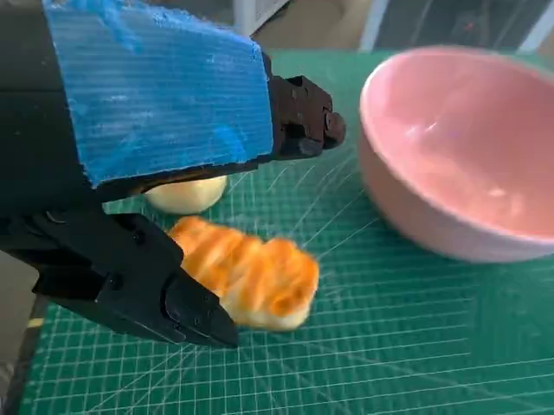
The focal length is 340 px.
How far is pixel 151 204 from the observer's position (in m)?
0.29

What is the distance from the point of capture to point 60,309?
241 mm

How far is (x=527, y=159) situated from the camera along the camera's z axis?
29.4cm

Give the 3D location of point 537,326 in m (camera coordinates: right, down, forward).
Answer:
(0.197, 0.088, 0.254)

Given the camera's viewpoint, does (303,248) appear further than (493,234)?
Yes

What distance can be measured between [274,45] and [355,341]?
1.53 m

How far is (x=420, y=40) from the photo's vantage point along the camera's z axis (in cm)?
124.7

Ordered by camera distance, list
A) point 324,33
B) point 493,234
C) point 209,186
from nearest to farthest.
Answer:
1. point 493,234
2. point 209,186
3. point 324,33

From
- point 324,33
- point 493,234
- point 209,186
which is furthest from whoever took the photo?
point 324,33

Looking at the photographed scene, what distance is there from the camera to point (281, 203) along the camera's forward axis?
1.006 feet

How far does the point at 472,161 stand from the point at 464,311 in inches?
5.86

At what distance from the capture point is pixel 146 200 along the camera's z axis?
0.964 ft

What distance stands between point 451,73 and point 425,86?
0.02 meters

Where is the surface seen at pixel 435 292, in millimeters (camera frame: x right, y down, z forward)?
(126, 65, 265)

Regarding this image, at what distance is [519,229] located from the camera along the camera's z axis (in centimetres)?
27.4

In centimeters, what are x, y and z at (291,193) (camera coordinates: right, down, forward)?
(1.4, -1.5, 31.4)

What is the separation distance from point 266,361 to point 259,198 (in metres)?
0.14

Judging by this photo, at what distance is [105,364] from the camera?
22.2 cm

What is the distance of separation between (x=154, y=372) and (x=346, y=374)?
0.13m

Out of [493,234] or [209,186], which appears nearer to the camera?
[493,234]

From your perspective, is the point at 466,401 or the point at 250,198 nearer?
the point at 466,401

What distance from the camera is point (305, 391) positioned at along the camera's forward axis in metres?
0.22

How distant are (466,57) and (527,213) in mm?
142
